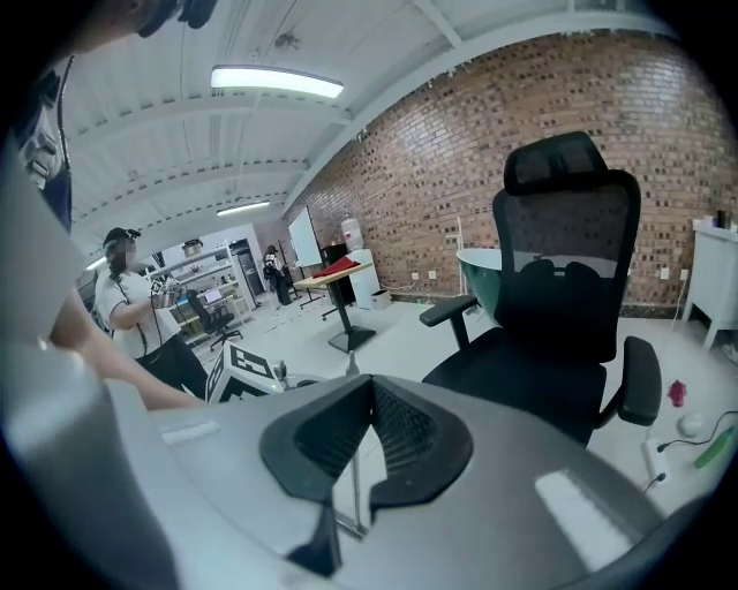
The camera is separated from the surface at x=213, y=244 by 3608 millimeters.
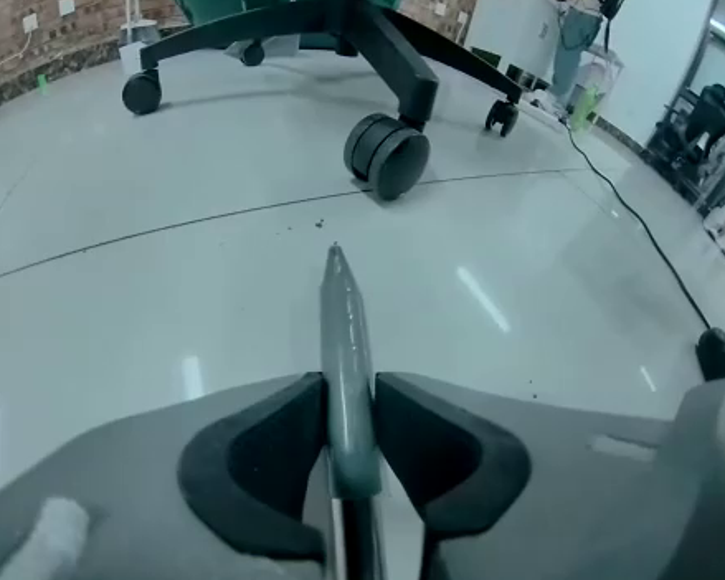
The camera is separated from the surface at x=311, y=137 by 238 millimeters.
